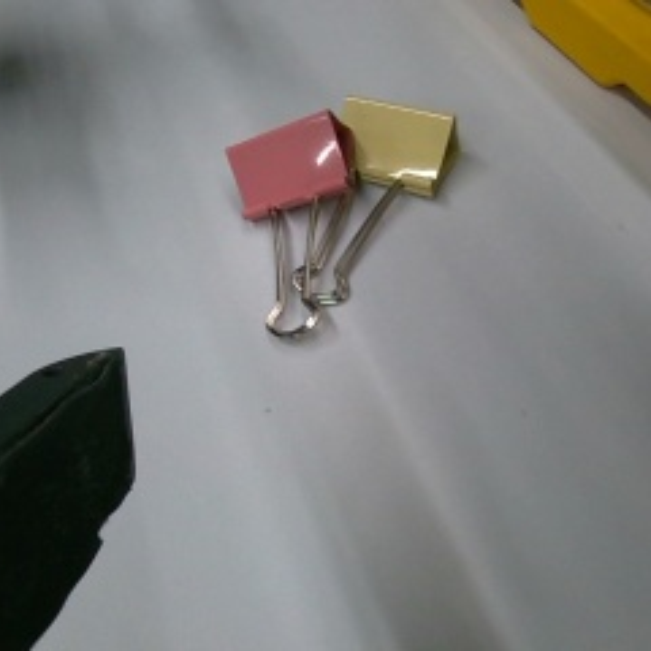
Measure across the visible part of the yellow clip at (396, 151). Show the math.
True span ≈ 2.6 cm
Edge pixels: (390, 183), (405, 106)
Span in pixels = √((405 - 390)² + (183 - 106)²) = 78 px
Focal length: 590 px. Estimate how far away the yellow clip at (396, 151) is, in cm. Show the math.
Depth = focal length · true span / span in pixels = 590 · 2.6 / 78 = 19.7 cm
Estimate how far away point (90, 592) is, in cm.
16.1
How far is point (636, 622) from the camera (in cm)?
13.6
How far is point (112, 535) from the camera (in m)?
0.17
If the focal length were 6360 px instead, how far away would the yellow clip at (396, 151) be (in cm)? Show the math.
Depth = focal length · true span / span in pixels = 6360 · 2.6 / 78 = 212.0 cm
